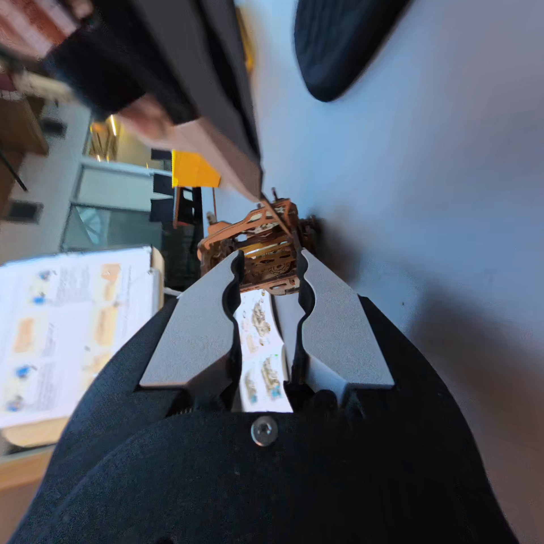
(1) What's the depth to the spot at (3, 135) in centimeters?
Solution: 366.6 cm.
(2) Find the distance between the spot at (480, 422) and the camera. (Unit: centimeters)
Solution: 9.6 cm.
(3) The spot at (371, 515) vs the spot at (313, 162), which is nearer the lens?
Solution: The spot at (371, 515).
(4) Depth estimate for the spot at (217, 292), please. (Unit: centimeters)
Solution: 9.7 cm.
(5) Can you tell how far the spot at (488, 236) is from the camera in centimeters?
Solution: 9.5 cm.
